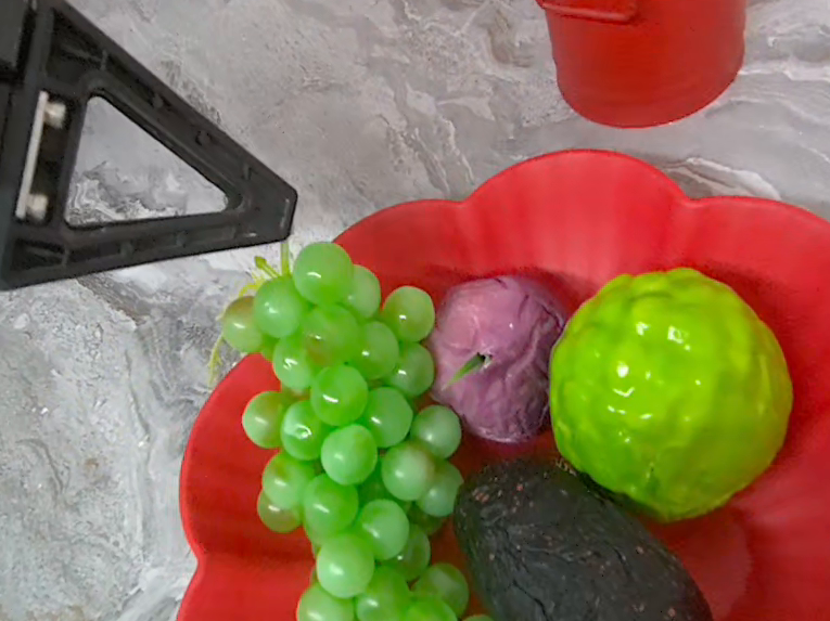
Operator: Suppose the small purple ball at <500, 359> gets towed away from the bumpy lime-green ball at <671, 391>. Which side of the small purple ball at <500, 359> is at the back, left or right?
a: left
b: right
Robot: b: right
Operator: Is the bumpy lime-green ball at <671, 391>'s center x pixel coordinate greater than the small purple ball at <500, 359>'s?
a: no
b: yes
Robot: b: yes
